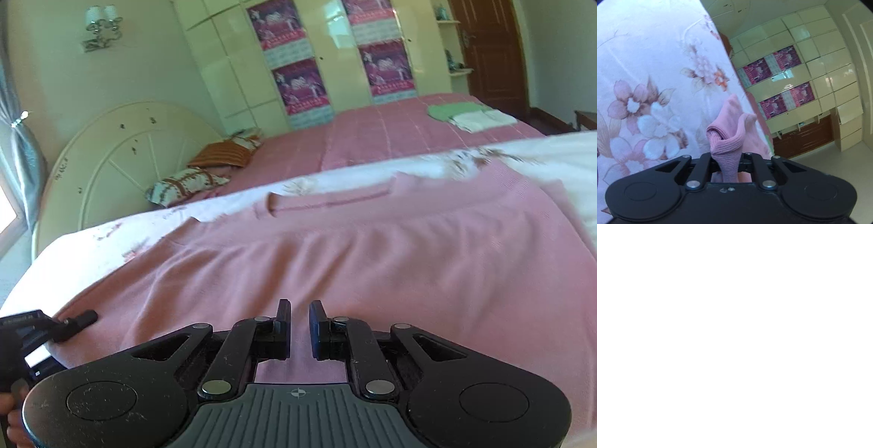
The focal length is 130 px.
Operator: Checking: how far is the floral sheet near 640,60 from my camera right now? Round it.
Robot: It's roughly 0.1 m from the lens.
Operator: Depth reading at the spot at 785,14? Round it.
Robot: The depth is 1.6 m.
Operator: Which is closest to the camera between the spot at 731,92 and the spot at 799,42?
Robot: That would be the spot at 731,92.
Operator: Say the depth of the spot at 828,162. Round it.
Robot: Depth: 2.3 m.
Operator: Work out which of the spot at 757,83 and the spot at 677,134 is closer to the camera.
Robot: The spot at 677,134 is the nearer one.
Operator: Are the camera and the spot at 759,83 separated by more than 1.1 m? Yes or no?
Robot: Yes.
